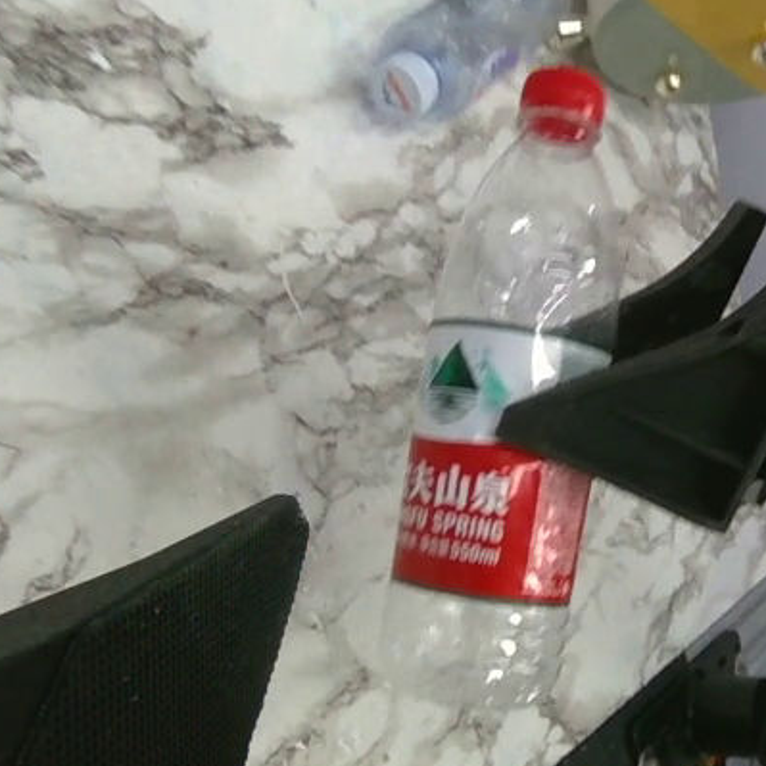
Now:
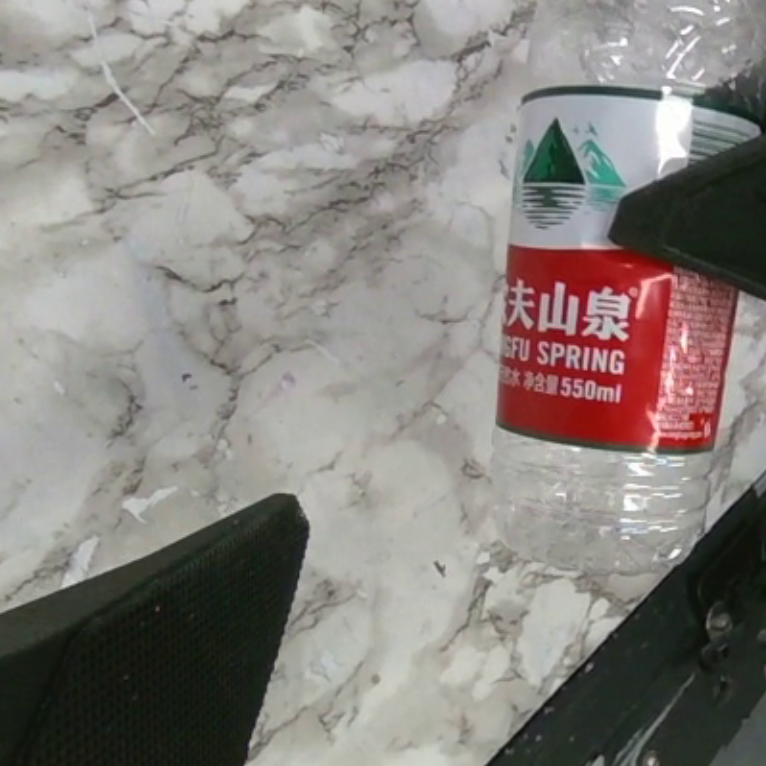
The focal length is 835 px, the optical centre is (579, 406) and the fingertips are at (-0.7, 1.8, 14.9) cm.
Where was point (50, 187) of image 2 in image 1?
[239, 350]
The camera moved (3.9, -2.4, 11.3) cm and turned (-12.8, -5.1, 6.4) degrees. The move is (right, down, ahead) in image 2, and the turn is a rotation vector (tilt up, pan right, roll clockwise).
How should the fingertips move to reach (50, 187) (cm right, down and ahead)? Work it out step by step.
In image 1: (239, 350)
Lens distortion: small
Without the rotation = (239, 350) rotated by (12.8, 5.1, -6.4) degrees = (298, 197)
Disparity in x = 298 - 50 = 248 px
Pixels from centre = 298 - 579 = -281 px
Depth = (focal length * move right - pixels from centre * move ahead) / disparity = (835 * 3.9 - (-281) * 11.3) / 248 = (3256.5 - (-3175.3)) / 248 = 6431.8 / 248 = 25.9 cm
Right of the camera ~ -16.6 cm
Down from the camera ~ -6.9 cm
Offset = (right, down, depth) - fingertips = (-16.6, -6.9, 25.9) - (-0.7, 1.8, 14.9) = (-15.9, -8.7, 11.0) cm
Between the fingers? no
